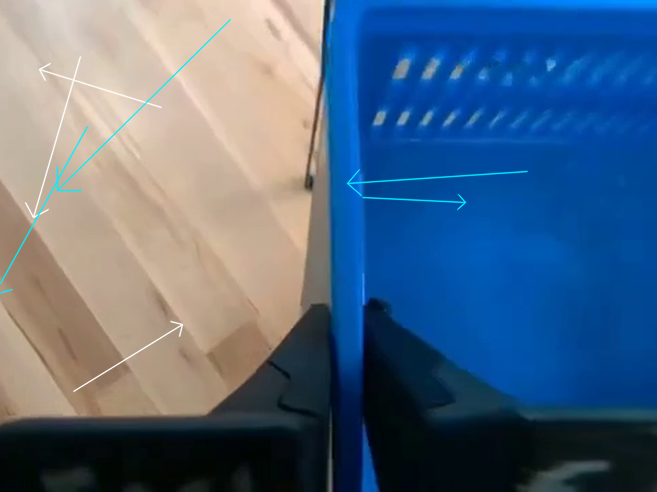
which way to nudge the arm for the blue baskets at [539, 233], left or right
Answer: Right
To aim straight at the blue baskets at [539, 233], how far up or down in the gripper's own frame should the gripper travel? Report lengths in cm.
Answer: Up by 0.6 centimetres
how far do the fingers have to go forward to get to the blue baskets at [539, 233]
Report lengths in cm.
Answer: 4.9 centimetres
